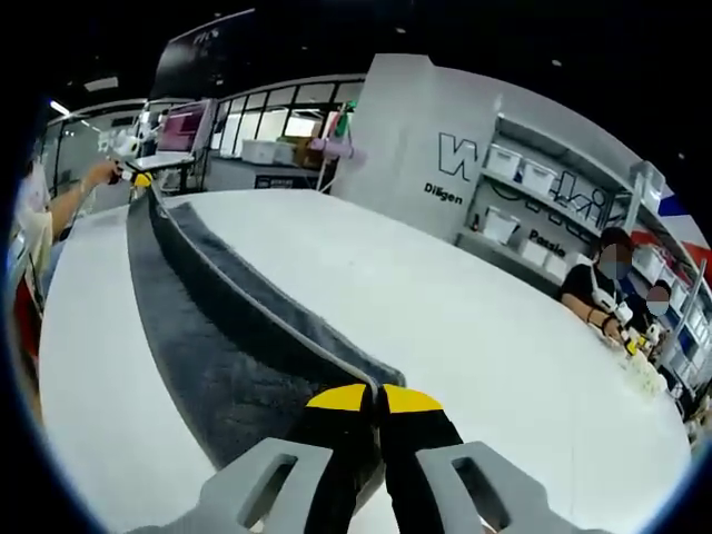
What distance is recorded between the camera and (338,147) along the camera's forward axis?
2.20 meters

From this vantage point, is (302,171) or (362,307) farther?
(302,171)

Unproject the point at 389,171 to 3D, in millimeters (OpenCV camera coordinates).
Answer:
(231, -1239, 2546)

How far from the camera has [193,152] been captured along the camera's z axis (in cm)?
62.8

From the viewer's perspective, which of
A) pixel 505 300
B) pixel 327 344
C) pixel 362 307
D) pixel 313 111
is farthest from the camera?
pixel 313 111

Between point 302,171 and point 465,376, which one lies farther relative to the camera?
point 302,171

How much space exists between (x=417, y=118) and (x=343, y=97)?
1861 mm

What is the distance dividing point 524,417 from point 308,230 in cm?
60.0

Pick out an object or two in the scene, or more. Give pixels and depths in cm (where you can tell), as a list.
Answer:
- table (467,312): 43.6 cm
- monitor (184,128)

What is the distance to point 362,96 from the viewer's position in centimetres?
230.6

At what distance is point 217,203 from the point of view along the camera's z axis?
24.39 inches

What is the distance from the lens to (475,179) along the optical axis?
5.507 feet

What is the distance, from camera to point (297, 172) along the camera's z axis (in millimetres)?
2423

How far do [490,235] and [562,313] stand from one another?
1.44 metres

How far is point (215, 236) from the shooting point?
397mm

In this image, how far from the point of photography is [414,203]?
2.61 m

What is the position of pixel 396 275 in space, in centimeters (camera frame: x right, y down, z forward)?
(5.6, -0.6, 49.3)

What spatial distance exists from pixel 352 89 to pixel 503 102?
2515 mm
